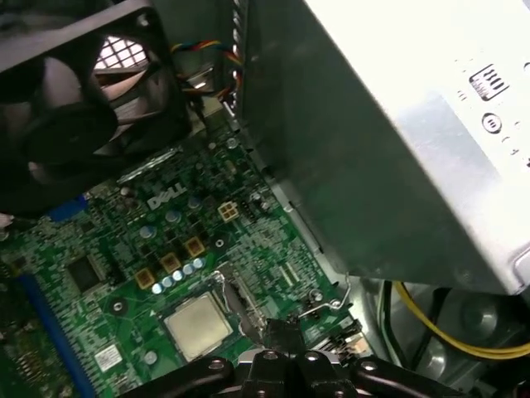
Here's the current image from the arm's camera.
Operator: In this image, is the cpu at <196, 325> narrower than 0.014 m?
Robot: nope
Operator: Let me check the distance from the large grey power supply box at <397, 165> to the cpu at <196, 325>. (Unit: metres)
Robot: about 0.160 m
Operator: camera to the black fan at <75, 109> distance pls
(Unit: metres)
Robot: about 0.115 m
